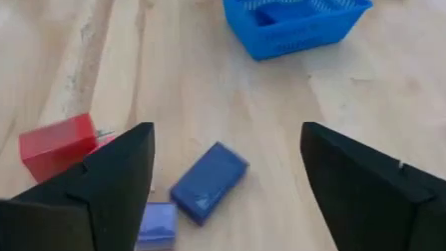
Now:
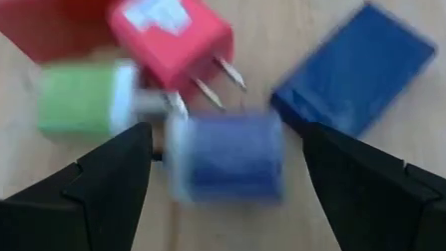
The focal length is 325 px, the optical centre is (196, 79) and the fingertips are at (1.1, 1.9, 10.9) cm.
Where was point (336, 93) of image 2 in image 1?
[200, 189]
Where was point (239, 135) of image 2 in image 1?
[151, 214]
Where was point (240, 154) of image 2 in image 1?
[153, 225]
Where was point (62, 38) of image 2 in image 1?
[59, 172]
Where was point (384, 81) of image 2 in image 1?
[222, 182]
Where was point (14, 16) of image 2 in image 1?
[38, 163]
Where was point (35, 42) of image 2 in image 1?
[44, 175]
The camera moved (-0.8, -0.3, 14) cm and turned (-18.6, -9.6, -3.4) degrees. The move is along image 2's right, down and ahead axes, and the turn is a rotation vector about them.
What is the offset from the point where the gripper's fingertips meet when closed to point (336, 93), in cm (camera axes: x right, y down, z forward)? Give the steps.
Same point in image 1: (200, 189)
Lens distortion: small
With the camera's turn undone = (200, 189) rotated by (18.6, 9.6, 3.4) degrees = (251, 82)
Parallax in x = 251 − 336 = -85 px
Pixels from centre = 251 − 196 = 55 px
Depth = (focal length × move right − pixels from centre × move ahead) ÷ parallax = (325 × (-0.8) − 55 × 14) ÷ (-85) = (-260 − 770) ÷ (-85) = -1030 ÷ (-85) = 12.1 cm
Right of the camera = (x − centre x) × depth ÷ focal length = (336 − 196) × 12.1 ÷ 325 = 5.2 cm
Down from the camera = (y − centre y) × depth ÷ focal length = (93 − 79) × 12.1 ÷ 325 = 0.5 cm
Offset = (right, down, depth) − fingertips = (5.2, 0.5, 12.1) − (1.1, 1.9, 10.9) = (4.1, -1.4, 1.2) cm
Between the fingers? no
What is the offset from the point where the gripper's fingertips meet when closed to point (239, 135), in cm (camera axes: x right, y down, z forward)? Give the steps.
Same point in image 1: (151, 214)
Lens distortion: small
With the camera's turn undone = (151, 214) rotated by (18.6, 9.6, 3.4) degrees = (203, 100)
Parallax in x = 203 − 239 = -36 px
Pixels from centre = 203 − 196 = 7 px
Depth = (focal length × move right − pixels from centre × move ahead) ÷ parallax = (325 × (-0.8) − 7 × 14) ÷ (-36) = (-260 − 98) ÷ (-36) = -358 ÷ (-36) = 9.9 cm
Right of the camera = (x − centre x) × depth ÷ focal length = (239 − 196) × 9.9 ÷ 325 = 1.3 cm
Down from the camera = (y − centre y) × depth ÷ focal length = (135 − 79) × 9.9 ÷ 325 = 1.7 cm
Offset = (right, down, depth) − fingertips = (1.3, 1.7, 9.9) − (1.1, 1.9, 10.9) = (0.2, -0.2, -1.0) cm
Between the fingers? yes
